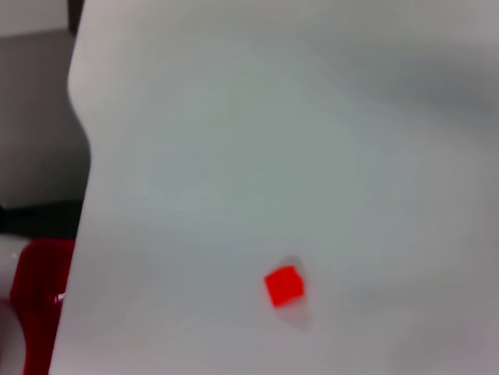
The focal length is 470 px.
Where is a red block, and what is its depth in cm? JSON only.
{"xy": [284, 283], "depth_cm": 24.6}
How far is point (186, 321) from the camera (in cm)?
24.2
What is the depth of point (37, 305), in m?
0.71
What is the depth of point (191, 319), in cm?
24.2
